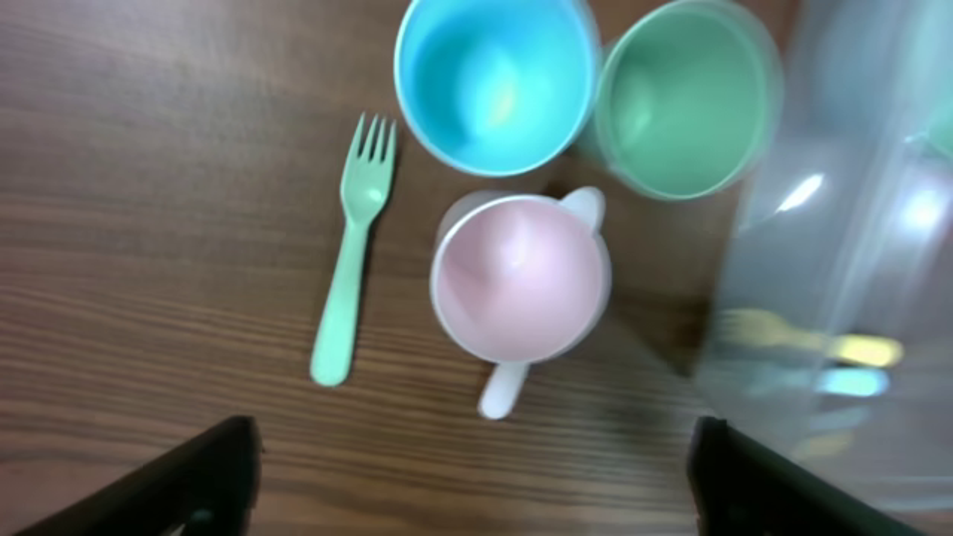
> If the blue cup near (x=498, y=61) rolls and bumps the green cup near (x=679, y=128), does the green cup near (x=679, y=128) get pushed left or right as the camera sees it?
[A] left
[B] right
B
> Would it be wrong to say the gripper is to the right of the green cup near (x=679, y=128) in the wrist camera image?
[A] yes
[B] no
A
